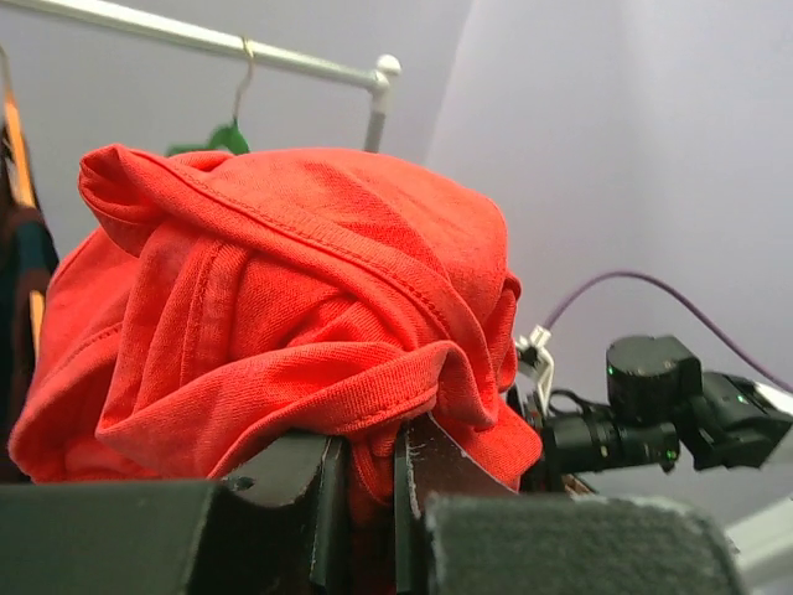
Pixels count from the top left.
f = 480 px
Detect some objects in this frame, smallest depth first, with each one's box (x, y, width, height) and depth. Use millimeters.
- green clothes hanger: [166, 37, 89, 119]; 490 mm
- white clothes rack: [0, 0, 401, 152]; 589 mm

